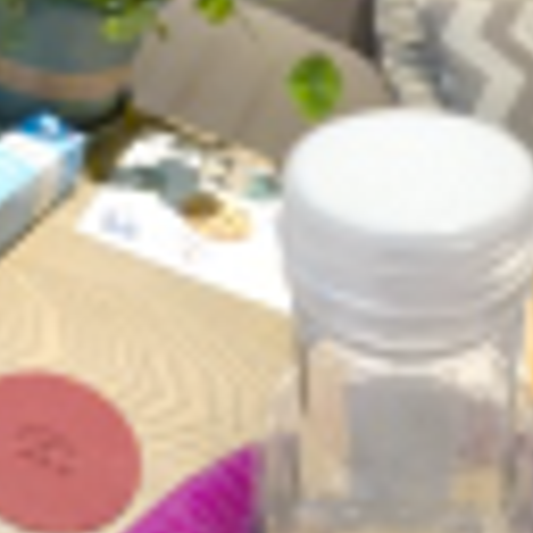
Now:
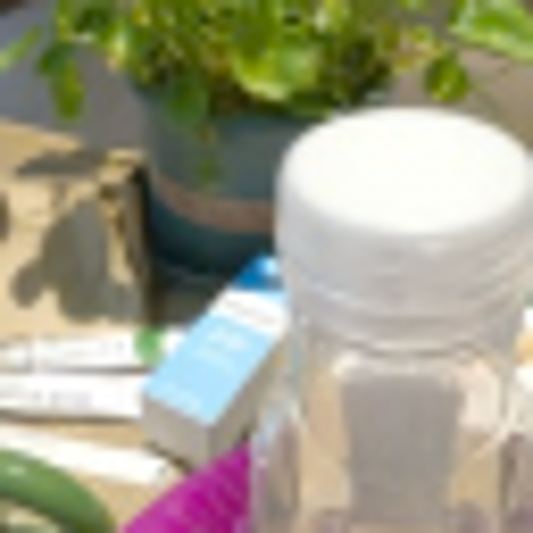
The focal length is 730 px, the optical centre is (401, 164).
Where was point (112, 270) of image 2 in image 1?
out of view
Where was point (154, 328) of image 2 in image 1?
out of view
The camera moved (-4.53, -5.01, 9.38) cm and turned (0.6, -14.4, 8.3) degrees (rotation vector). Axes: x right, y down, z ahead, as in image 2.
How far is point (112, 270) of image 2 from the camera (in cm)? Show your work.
In image 1: out of view, so can't triangulate
Depth by eye ≈ 37.5 cm
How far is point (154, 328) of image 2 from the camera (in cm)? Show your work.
In image 1: out of view, so can't triangulate
Depth by eye ≈ 36.2 cm
